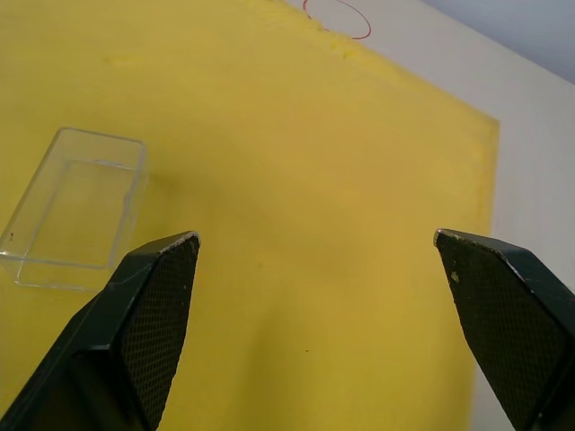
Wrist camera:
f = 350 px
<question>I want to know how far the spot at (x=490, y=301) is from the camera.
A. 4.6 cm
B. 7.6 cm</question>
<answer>B</answer>
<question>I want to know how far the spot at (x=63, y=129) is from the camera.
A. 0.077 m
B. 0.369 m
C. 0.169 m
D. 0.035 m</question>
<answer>C</answer>
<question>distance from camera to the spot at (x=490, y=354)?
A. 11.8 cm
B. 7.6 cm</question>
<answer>B</answer>
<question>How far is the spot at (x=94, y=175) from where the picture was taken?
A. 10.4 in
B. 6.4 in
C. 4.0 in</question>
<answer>B</answer>
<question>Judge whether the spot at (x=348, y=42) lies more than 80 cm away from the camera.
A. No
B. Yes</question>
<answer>A</answer>
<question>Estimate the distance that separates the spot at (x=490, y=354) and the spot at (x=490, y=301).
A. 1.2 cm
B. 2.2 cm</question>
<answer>A</answer>
